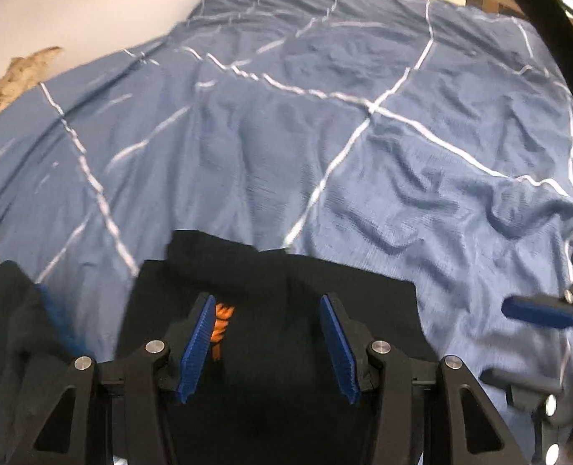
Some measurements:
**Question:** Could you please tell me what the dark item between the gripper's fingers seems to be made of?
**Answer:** Soft fabric

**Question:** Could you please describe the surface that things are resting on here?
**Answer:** Things are resting on rumpled blue bedding with a pattern of white lines.

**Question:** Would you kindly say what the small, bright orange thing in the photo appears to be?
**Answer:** A logo or printed mark

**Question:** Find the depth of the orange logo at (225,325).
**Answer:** Approximately 151 mm

